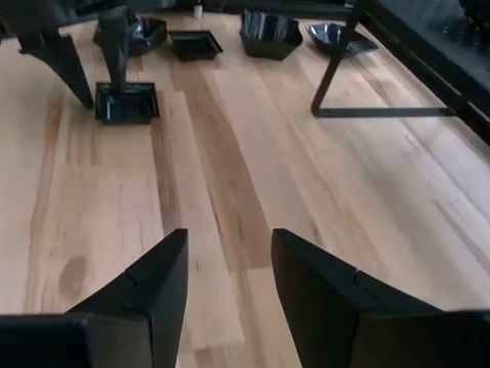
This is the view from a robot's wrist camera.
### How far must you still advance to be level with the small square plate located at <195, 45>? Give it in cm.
That'd be 38.6 cm.

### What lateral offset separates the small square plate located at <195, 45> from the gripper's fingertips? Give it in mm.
For the small square plate located at <195, 45>: 22 mm left.

